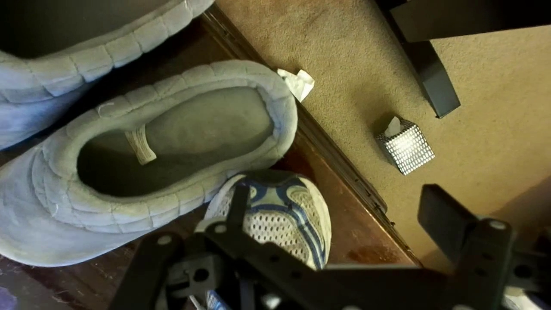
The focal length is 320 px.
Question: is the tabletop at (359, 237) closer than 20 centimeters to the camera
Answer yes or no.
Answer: No.

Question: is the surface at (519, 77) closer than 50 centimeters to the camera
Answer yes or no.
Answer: No.

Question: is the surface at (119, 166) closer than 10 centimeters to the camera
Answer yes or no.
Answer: No.

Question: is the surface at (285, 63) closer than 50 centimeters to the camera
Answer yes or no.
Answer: No.

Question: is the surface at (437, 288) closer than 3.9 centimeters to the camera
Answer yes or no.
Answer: No.

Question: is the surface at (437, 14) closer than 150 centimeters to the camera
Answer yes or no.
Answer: Yes.

